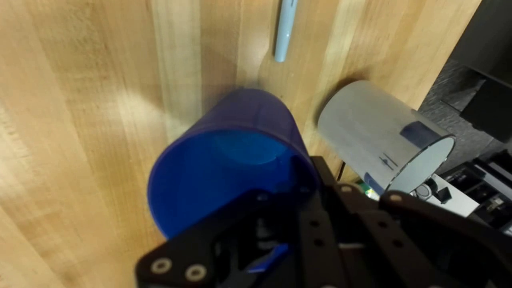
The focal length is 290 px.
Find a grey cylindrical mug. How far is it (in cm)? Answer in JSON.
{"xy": [369, 130], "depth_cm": 23.4}
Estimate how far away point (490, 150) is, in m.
4.04
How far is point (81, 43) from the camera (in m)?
0.15
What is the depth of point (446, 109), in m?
2.83
